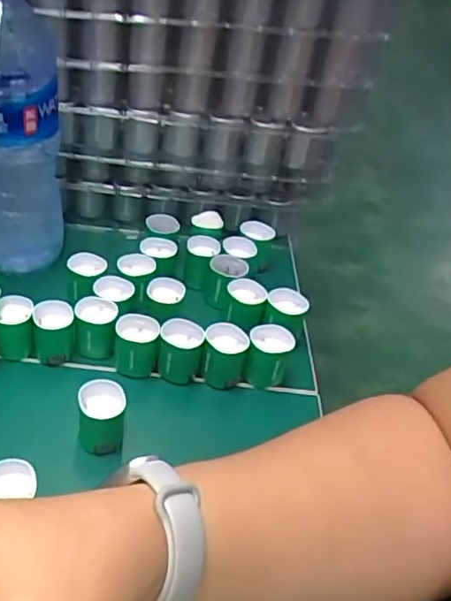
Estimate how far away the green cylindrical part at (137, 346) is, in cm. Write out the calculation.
Edge pixels: (137, 313), (137, 378)
Real span ≈ 4.6 cm
Span in pixels = 378 - 313 = 65 px
Focal length ≈ 580 px
Distance from the camera = focal length * real span / span in pixels = 580 * 4.6 / 65 = 41.0 cm
